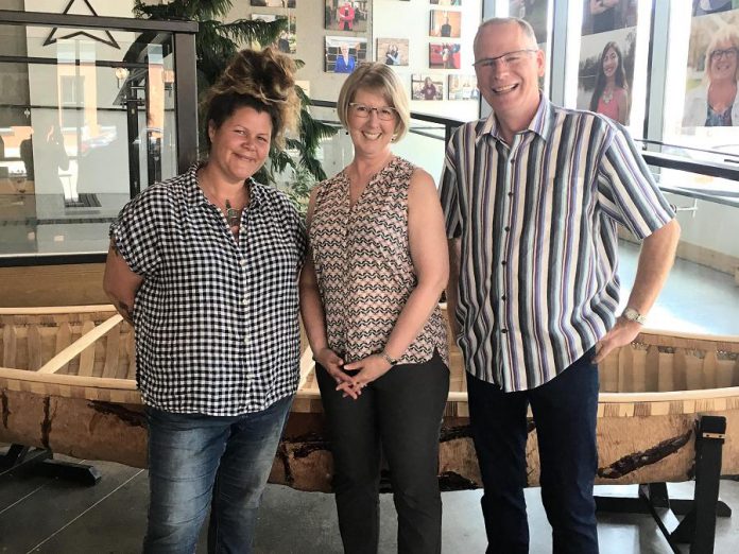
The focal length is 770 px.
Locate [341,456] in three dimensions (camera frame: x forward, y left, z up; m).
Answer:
(1.88, 0.07, -0.44)

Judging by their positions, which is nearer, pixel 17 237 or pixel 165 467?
pixel 165 467

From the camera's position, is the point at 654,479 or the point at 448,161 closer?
the point at 448,161

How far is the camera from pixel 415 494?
1.86 meters

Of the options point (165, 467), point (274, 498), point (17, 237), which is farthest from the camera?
point (17, 237)

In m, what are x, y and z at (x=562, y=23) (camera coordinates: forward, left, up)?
(7.09, -1.77, 2.33)

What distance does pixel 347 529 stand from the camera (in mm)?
1926

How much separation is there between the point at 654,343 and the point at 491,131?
158 cm

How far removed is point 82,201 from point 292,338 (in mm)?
2796

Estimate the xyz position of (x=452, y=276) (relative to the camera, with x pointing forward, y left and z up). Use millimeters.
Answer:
(2064, -223, 1)

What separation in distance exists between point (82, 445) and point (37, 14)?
1719mm

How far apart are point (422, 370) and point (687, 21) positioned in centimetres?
465

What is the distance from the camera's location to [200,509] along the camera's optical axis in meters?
1.74

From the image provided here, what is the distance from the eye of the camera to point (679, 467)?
2316 millimetres

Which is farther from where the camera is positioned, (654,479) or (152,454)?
(654,479)

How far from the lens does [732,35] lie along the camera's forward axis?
495 cm

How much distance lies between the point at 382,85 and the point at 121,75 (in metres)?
2.69

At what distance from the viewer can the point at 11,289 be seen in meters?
3.89

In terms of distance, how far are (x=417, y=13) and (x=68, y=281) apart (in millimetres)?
6729

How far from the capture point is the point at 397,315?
1811 mm

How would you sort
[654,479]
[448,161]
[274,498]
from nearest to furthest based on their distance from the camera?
1. [448,161]
2. [654,479]
3. [274,498]

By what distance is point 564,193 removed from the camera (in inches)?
69.2

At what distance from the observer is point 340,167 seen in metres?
6.43
